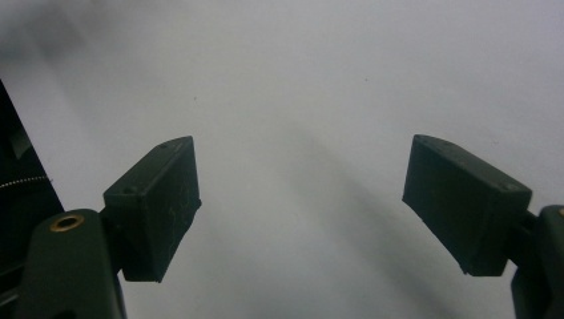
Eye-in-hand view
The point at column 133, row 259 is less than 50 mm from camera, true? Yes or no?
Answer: no
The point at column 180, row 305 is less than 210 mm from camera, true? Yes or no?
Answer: yes
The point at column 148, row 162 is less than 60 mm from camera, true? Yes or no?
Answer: no
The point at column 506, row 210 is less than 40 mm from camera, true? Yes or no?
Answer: no
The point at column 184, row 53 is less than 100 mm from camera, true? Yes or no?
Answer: no
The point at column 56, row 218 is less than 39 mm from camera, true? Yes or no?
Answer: no
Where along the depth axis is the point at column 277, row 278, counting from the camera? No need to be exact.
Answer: 136 mm or so.
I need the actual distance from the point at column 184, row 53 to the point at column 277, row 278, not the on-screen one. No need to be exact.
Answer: Around 175 mm.
